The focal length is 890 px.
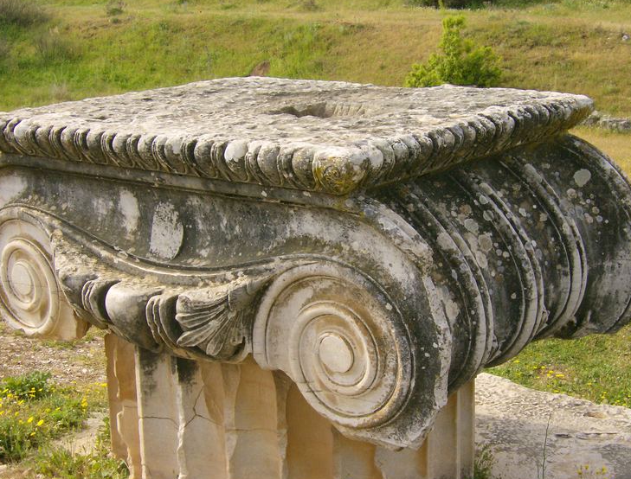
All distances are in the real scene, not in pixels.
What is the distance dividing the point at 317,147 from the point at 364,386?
761mm

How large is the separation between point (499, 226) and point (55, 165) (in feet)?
5.50

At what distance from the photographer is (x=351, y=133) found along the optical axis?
279 centimetres

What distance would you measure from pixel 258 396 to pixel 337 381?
546 millimetres

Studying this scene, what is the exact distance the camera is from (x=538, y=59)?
64.3 ft

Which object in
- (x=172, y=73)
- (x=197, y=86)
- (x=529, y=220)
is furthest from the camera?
(x=172, y=73)

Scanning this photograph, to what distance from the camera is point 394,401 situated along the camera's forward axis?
2661mm

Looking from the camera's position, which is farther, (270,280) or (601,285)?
(601,285)

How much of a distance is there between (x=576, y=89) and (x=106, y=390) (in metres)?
15.3

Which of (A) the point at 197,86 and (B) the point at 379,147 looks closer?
(B) the point at 379,147

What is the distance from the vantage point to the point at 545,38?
2032cm

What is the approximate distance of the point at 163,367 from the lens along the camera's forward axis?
3443 mm

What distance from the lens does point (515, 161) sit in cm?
331

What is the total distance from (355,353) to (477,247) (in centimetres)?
56

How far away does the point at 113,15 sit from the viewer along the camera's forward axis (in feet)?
83.5

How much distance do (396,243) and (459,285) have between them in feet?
0.99

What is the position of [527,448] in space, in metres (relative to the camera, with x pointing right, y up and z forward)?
(0.95, -0.94, 3.99)

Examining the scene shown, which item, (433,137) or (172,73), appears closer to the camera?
(433,137)

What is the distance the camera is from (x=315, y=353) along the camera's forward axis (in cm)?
283

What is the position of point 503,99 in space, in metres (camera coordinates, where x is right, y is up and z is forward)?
(0.72, 0.53, 3.39)

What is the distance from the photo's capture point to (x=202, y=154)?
2764 mm

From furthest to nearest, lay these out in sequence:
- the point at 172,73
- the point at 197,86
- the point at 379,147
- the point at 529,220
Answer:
the point at 172,73, the point at 197,86, the point at 529,220, the point at 379,147

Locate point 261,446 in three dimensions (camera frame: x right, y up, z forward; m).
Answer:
(-0.20, -0.77, 3.31)
